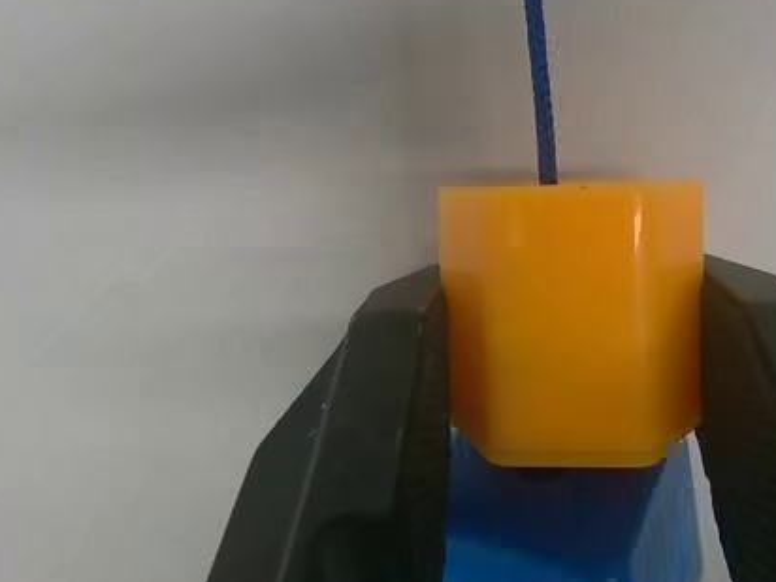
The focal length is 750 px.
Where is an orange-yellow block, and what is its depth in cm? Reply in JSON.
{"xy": [573, 323], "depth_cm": 8.1}
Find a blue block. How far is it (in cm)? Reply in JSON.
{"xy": [558, 564], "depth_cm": 8.2}
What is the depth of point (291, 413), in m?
0.070
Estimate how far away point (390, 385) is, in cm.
6.7
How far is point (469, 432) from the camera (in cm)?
8.7
